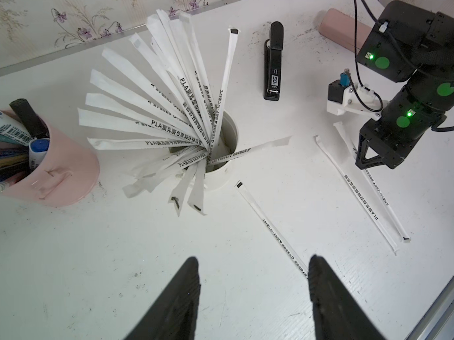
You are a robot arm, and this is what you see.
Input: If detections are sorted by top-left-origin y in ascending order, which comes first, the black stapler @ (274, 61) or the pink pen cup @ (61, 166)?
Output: the black stapler
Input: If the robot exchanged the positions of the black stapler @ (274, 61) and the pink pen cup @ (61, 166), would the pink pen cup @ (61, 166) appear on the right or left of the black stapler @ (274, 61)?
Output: right
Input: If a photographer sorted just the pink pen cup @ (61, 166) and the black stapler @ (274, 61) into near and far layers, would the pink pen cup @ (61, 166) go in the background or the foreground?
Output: the foreground
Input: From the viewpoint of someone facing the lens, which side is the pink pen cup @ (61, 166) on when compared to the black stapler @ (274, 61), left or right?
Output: right
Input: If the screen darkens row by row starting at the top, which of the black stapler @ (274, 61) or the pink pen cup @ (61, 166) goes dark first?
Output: the black stapler
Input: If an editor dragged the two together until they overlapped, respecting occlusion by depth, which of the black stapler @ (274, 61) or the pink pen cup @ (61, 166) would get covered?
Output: the black stapler
